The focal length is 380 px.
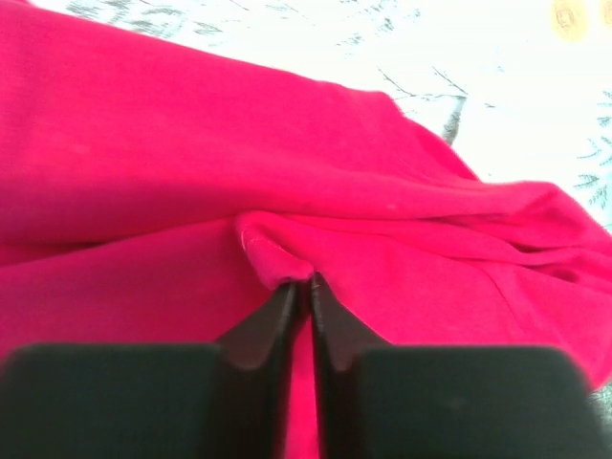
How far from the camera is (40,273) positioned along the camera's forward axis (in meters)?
0.12

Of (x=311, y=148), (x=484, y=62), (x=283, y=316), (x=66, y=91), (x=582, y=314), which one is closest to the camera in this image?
(x=283, y=316)

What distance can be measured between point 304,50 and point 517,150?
0.466 ft

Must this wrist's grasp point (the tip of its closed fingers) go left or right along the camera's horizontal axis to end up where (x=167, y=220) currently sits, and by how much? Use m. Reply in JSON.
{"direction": "left", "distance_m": 0.046}

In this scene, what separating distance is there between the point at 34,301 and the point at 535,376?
0.13 metres

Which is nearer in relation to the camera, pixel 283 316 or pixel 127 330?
pixel 283 316

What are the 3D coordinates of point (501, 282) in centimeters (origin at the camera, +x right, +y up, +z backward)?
(9.2, -2.3, -17.7)

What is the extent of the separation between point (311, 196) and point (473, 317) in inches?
3.84

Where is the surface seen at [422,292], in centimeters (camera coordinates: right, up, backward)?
(5.1, -2.6, -16.5)

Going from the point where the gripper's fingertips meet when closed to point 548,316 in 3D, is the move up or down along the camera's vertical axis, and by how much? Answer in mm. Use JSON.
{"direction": "down", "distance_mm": 21}

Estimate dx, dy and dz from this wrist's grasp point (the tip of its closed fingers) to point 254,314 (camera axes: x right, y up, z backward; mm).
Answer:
(-12, -2, 48)

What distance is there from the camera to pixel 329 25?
0.18 meters

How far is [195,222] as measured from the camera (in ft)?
0.44

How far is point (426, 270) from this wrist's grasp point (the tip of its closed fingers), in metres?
0.06

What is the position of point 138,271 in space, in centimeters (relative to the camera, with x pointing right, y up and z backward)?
(-5.7, -1.3, -12.6)

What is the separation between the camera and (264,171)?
0.441 feet

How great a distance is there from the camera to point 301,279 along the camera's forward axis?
0.14 metres

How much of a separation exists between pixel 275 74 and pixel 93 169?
0.08m

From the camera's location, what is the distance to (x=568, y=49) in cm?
23.6

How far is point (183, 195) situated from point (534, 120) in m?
0.22

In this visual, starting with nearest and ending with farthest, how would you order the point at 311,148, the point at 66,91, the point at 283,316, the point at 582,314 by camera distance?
the point at 283,316
the point at 66,91
the point at 311,148
the point at 582,314

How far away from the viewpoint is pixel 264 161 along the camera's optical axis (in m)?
0.14

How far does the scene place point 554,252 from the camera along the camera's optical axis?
0.19 m

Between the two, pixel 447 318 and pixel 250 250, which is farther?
pixel 447 318

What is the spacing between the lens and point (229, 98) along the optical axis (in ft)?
0.47

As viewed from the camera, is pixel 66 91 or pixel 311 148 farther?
pixel 311 148

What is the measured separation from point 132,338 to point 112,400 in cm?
10.8
